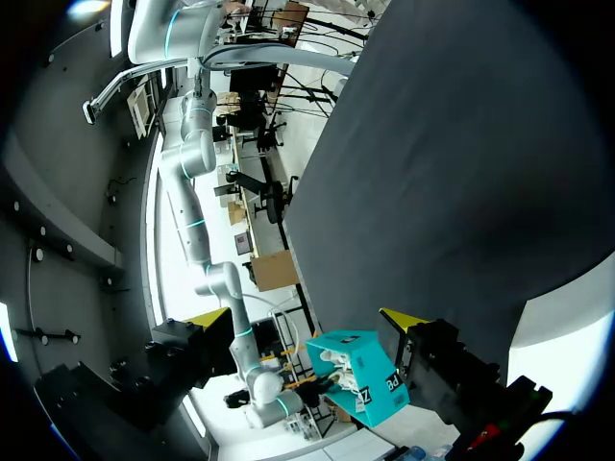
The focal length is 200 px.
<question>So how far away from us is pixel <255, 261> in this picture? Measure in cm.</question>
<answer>257.8</answer>
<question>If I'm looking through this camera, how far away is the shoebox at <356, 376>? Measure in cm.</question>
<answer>42.5</answer>
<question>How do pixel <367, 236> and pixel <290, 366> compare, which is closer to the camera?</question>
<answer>pixel <367, 236></answer>
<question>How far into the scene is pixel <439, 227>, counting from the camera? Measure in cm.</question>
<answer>33.4</answer>
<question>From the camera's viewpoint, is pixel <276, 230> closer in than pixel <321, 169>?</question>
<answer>No.</answer>
